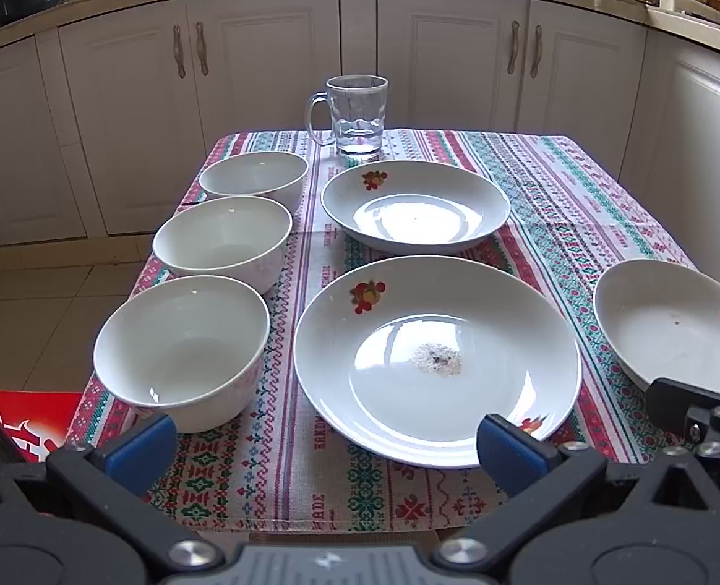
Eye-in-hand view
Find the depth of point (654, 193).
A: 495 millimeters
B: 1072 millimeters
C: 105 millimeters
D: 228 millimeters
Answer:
B
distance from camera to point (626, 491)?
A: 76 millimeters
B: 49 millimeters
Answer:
A
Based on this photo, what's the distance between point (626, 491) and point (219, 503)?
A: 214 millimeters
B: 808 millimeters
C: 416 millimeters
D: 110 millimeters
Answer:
A
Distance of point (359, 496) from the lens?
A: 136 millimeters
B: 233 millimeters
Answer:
B
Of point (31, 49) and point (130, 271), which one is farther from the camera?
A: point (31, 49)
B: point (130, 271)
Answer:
B
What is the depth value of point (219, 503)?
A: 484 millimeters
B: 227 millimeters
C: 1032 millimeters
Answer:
B
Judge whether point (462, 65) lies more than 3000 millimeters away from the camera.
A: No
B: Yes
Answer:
A
